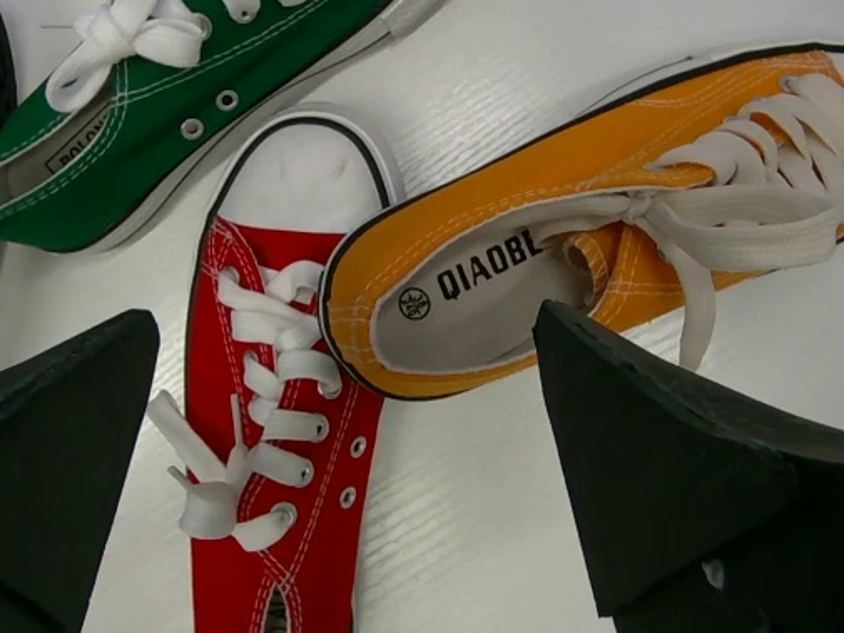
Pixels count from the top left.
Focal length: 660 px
In a left-right flipped copy of this picture, which side would the red shoe near (273, 441) be on relative to the orange shoe near (726, 172), right or left?
Answer:
Right.
Which object has less sideways clearance from the picture's left border, the orange shoe near (726, 172) or the red shoe near (273, 441)?
Answer:
The red shoe.
